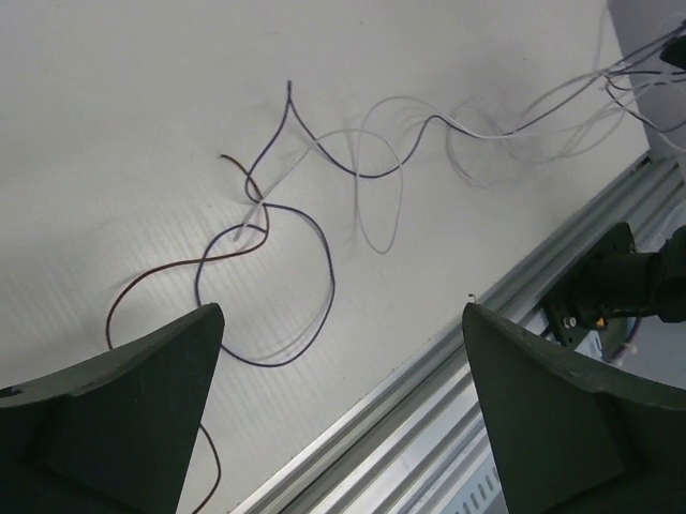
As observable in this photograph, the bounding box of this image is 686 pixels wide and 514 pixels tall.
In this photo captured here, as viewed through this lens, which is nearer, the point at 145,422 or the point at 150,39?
the point at 145,422

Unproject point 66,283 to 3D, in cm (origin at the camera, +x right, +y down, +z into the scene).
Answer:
(-14.4, 0.7, 22.8)

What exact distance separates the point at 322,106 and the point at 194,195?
4.71 inches

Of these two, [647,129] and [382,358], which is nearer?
[382,358]

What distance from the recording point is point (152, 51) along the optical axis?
10.02 inches

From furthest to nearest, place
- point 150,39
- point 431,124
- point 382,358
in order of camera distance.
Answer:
point 431,124 → point 382,358 → point 150,39

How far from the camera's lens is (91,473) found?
0.241 ft

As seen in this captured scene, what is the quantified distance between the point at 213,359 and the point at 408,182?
0.834ft

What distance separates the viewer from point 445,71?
0.374 meters

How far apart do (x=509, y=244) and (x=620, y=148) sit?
0.268 m

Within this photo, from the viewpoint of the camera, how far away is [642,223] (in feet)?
1.745

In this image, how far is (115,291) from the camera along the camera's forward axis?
0.239 metres

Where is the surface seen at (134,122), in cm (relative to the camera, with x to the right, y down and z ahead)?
(-11.7, -8.8, 24.8)

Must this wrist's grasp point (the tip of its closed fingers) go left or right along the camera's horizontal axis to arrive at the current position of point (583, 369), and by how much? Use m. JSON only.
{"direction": "right", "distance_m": 0.053}

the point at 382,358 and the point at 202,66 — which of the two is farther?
the point at 382,358

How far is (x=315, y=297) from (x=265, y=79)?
0.517 ft

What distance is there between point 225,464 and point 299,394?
63mm

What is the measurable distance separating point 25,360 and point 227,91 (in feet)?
0.649

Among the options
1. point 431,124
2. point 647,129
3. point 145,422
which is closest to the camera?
point 145,422

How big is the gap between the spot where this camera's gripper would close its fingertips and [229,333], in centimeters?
13.8

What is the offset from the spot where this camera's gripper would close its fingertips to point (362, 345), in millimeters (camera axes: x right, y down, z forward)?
(25, 41, 168)

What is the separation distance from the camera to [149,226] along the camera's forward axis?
0.250m

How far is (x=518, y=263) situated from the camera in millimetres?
412

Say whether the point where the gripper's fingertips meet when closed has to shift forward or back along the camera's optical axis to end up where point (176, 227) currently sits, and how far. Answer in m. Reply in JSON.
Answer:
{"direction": "forward", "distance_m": 0.107}

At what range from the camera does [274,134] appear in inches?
11.45

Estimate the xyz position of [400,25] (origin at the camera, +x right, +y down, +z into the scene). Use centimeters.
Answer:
(6.0, -21.2, 35.2)

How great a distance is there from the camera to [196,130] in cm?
26.5
